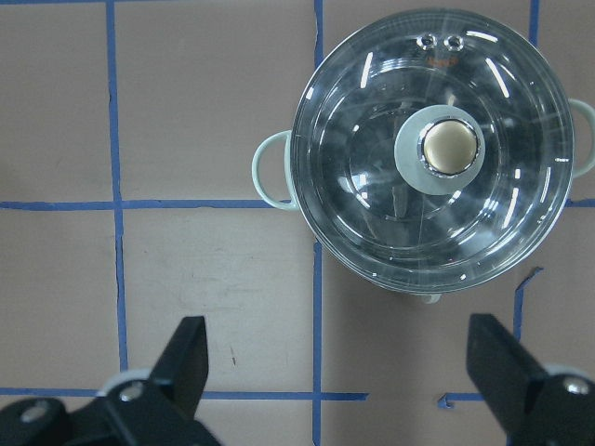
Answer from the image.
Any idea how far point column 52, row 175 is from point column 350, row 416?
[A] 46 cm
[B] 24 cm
A
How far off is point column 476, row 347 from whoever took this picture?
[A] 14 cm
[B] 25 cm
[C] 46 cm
A
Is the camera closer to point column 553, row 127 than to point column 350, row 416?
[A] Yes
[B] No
A
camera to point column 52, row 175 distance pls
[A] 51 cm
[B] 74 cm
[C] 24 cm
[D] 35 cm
A
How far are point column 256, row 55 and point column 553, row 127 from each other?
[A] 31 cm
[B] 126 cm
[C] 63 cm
A
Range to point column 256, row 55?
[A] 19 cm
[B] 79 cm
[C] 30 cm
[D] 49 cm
D
